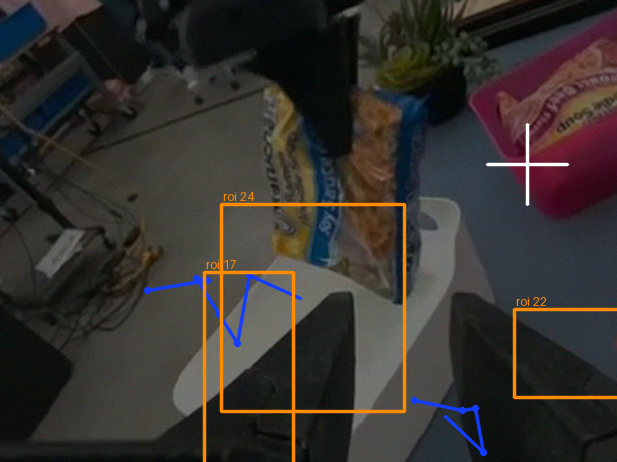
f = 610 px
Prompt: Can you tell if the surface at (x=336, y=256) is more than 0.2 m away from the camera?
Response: yep

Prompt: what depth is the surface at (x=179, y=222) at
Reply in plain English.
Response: Maybe 3.06 m.

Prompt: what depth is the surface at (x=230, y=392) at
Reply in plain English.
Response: Its depth is about 0.07 m.

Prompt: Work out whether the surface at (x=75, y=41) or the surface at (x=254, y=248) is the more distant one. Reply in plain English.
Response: The farther one is the surface at (x=75, y=41).

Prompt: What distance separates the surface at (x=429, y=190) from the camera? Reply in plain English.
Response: About 0.55 m from the camera.

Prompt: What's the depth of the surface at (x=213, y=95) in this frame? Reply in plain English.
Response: Its depth is about 4.35 m.

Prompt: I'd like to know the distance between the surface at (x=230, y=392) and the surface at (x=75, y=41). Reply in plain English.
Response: Around 5.39 m.

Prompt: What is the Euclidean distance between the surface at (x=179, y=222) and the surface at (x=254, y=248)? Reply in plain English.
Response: Straight line: 0.75 m.

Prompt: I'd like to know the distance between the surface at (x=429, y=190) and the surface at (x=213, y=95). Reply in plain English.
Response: roughly 3.99 m

